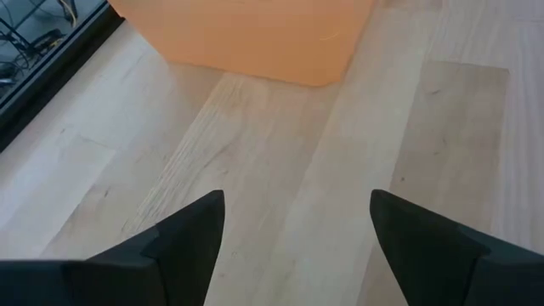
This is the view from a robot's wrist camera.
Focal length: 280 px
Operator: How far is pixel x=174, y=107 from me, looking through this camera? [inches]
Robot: roughly 8 in
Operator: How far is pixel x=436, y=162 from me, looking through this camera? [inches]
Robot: roughly 6 in
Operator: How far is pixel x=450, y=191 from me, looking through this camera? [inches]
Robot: roughly 6 in
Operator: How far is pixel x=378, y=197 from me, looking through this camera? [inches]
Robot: roughly 4 in
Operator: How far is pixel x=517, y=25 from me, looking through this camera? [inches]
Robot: roughly 7 in
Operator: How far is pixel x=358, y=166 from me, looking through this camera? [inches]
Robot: roughly 6 in
